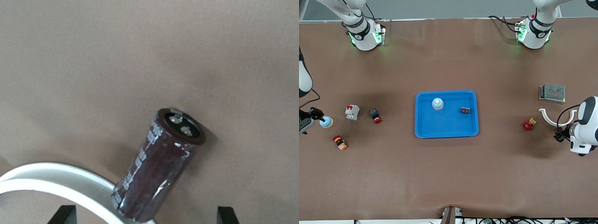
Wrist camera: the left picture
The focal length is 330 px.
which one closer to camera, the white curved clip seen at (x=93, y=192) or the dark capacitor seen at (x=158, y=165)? the dark capacitor
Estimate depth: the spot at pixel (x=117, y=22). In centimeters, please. 17.8 cm
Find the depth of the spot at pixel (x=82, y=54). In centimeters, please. 19.2 cm
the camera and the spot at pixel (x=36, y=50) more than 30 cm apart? nope
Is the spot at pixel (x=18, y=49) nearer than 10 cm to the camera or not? nope
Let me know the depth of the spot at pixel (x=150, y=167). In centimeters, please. 16.8 cm
